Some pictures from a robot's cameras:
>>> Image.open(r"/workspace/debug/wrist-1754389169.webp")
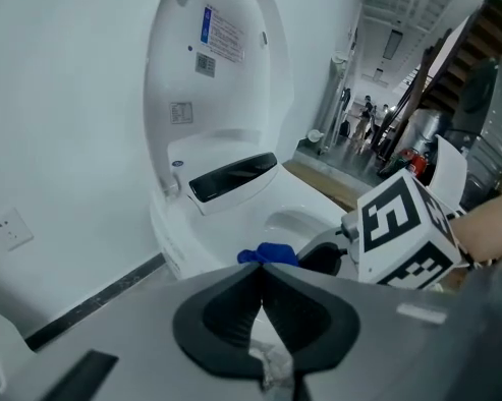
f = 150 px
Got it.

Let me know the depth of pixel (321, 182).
Roughly 46.0 in.
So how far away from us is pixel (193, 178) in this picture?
10.0 in or so.
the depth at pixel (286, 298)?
The camera is 3.1 in from pixel (286, 298).
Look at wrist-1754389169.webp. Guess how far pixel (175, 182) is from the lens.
Close to 9.8 in.
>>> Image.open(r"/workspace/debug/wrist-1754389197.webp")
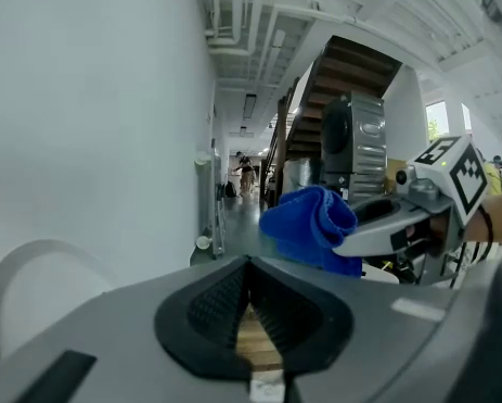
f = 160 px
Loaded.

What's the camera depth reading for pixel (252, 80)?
Its depth is about 87.7 in.
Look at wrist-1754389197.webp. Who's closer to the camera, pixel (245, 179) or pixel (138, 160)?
Pixel (138, 160) is closer to the camera.
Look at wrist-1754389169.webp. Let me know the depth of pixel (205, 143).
It's roughly 12.3 in from the lens.
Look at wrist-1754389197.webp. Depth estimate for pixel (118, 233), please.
17.3 in from the camera.
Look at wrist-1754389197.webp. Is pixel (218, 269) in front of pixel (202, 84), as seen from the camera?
Yes
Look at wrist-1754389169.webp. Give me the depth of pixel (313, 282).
It's 3.0 in away.
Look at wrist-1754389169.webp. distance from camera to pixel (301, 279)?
3.2 in or so.
